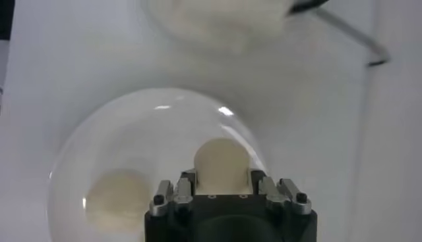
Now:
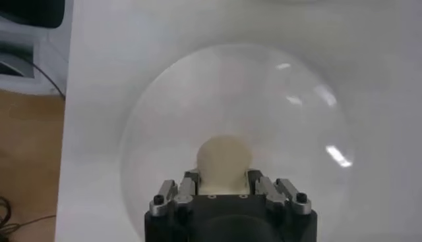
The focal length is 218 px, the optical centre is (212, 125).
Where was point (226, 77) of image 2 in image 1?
[152, 118]
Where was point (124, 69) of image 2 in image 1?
[58, 108]
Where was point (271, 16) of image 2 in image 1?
[197, 65]
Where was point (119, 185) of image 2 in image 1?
[47, 214]
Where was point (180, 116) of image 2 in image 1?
[110, 151]
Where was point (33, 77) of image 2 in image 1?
out of view
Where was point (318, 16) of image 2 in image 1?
[239, 65]
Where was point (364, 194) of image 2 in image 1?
hidden
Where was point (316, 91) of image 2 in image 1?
[231, 131]
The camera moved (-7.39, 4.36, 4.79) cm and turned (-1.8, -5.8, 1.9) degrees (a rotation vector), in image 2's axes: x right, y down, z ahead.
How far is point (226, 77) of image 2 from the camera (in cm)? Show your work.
In image 1: (152, 118)
Lens distortion: small
With the camera's turn undone = (152, 118) rotated by (1.8, 5.8, -1.9) degrees = (175, 113)
Parallax in x = 175 − 226 = -51 px
Pixels from centre = 175 − 212 = -37 px
Depth = (focal length × move right − pixels from centre × move ahead) ÷ parallax = (218 × (-7.39) − (-37) × 4.79) ÷ (-51) = (-1611.02 − (-177.23)) ÷ (-51) = -1433.79 ÷ (-51) = 28.1 cm
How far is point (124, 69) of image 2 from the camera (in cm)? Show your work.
In image 1: (58, 108)
Lens distortion: small
With the camera's turn undone = (58, 108) rotated by (1.8, 5.8, -1.9) degrees = (88, 107)
Parallax in y = 107 − 69 = 38 px
Pixels from centre = 107 − 125 = -18 px
Depth = (focal length × move down − pixels from centre × move ahead) ÷ parallax = (218 × 4.36 − (-18) × 4.79) ÷ 38 = (950.48 − (-86.22)) ÷ 38 = 1036.7 ÷ 38 = 27.3 cm
